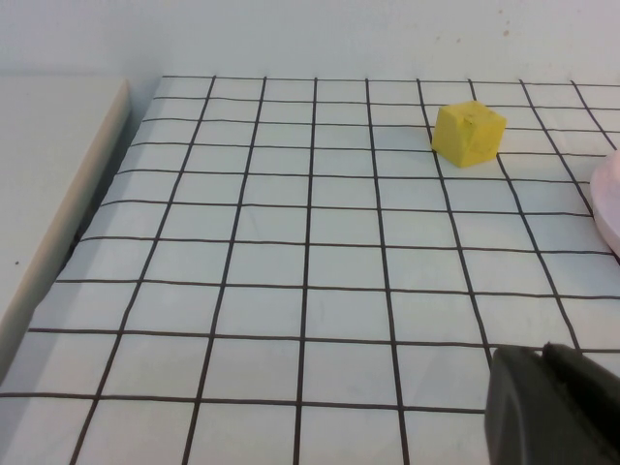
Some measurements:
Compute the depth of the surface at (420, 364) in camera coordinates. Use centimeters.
about 36 centimeters
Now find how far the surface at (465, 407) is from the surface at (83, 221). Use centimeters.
about 34 centimeters
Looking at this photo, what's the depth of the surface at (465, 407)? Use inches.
about 13 inches
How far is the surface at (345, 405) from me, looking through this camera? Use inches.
about 13 inches
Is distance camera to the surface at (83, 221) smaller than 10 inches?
no
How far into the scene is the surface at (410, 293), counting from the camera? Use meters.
about 0.41 meters
